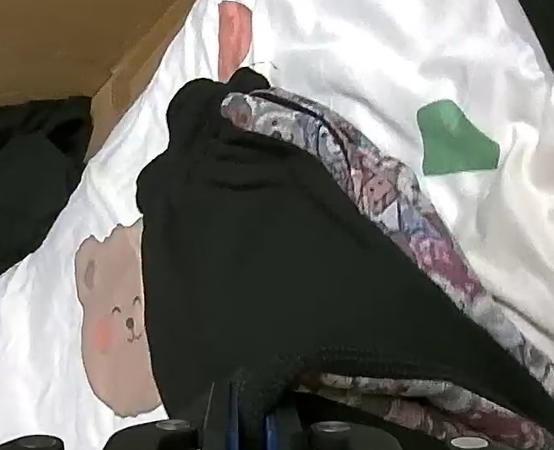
Is the camera more than 18cm away from the floral patterned fabric at pixel (398, 217)? Answer yes or no.
Yes.
Find the distance between the floral patterned fabric at pixel (398, 217) and the point at (492, 162).
Approximately 5.3cm.
Tell me which of the point at (79, 140) and the point at (290, 83) sits nearer to the lens.
The point at (290, 83).
At what distance from the camera does the point at (196, 245) appear?
Approximately 40.4cm.
Distance of the point at (400, 9) from the lens?
Approximately 33.8cm.
Tell me the distance from the camera to the point at (492, 162).
Approximately 28.6cm.
